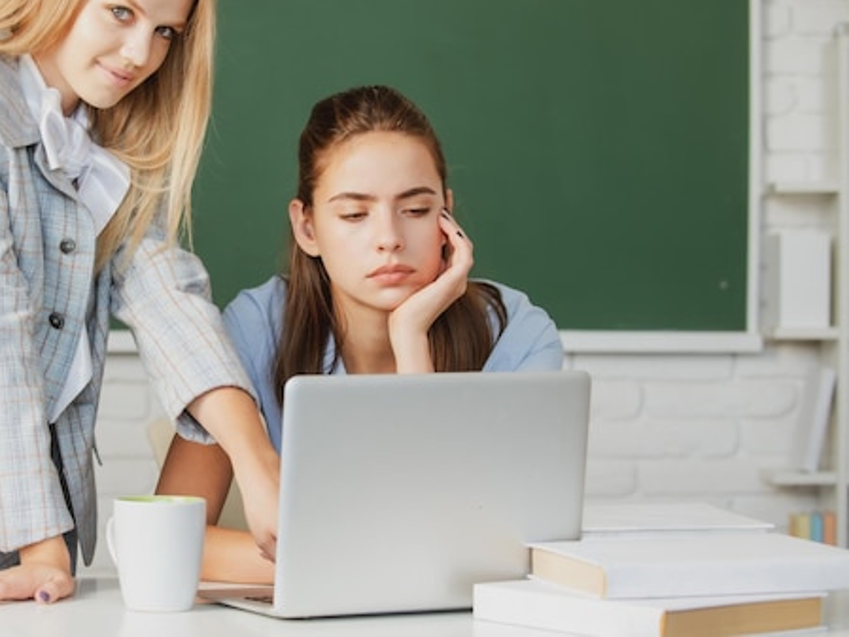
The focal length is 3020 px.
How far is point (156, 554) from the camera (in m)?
2.87
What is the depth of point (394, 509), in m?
2.84
